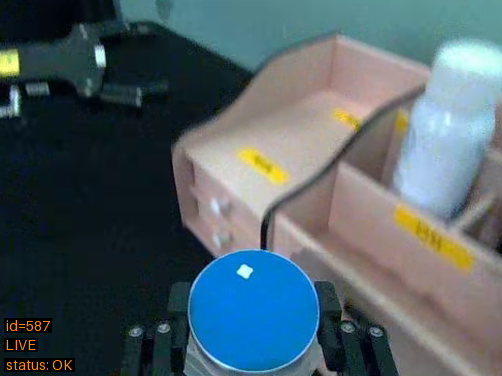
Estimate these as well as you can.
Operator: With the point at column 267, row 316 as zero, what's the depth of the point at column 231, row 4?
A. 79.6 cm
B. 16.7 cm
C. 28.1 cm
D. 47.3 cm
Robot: D
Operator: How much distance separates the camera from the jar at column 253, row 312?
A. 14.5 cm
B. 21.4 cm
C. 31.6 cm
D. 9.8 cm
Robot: A
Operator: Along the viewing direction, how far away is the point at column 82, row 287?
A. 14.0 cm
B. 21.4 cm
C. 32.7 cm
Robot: C
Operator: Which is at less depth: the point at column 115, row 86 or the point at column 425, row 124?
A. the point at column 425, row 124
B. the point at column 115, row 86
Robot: A
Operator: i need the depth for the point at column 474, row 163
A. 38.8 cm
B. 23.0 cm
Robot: B
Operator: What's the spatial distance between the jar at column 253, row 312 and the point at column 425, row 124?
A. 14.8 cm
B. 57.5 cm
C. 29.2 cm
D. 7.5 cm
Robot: A
